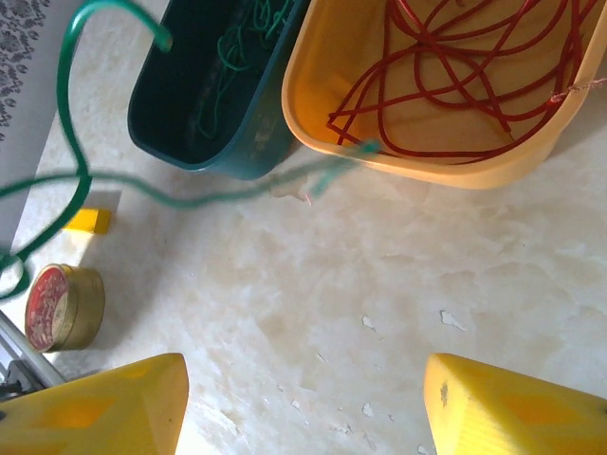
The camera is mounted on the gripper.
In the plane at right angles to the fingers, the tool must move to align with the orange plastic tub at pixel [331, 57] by 1.9 centimeters right and 6.9 centimeters up.
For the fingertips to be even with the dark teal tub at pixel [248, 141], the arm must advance 19.6 centimeters.
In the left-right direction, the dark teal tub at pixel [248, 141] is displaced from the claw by 3.8 centimeters left.
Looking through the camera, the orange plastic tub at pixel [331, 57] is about 25.7 centimeters away.
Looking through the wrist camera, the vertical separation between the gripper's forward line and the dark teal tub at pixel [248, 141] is 1.5 centimeters up.
